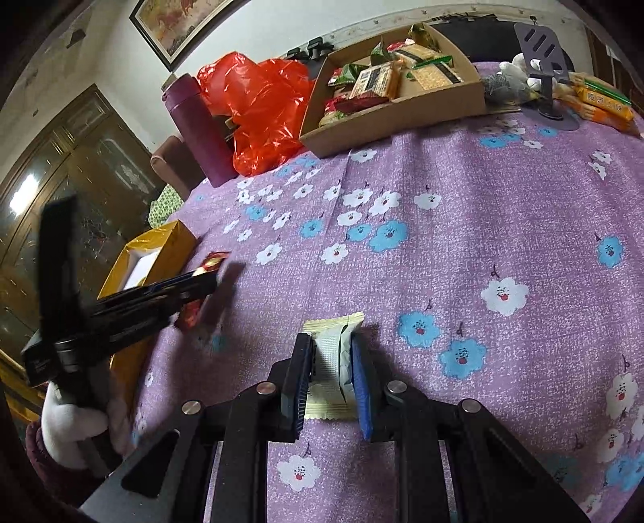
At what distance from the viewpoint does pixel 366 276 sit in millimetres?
153

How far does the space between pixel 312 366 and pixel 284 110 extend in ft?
1.070

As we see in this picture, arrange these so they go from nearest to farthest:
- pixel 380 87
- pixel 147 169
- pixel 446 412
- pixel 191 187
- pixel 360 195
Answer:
pixel 446 412, pixel 360 195, pixel 380 87, pixel 191 187, pixel 147 169

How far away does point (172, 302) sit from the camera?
142 millimetres

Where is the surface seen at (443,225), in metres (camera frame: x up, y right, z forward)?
(0.033, 0.075, 0.147)

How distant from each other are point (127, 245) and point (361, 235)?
1.487ft

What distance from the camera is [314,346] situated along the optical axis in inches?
4.47

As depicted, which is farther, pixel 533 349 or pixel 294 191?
pixel 294 191

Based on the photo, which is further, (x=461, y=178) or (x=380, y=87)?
(x=380, y=87)

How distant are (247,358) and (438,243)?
0.481 ft

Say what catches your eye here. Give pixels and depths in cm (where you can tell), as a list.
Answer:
- pale cream snack packet [331, 363]: 10.8 cm
- black stand [544, 60]
- yellow box [162, 245]
- plush toy [535, 83]

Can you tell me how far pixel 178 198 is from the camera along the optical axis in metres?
1.605

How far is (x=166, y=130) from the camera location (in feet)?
6.690

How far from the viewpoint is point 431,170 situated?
0.178 m

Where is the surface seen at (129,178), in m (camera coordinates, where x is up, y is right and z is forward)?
(1.229, -2.476, 2.162)

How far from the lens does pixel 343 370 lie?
0.105m

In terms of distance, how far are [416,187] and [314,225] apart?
88 mm

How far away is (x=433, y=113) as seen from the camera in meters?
0.178
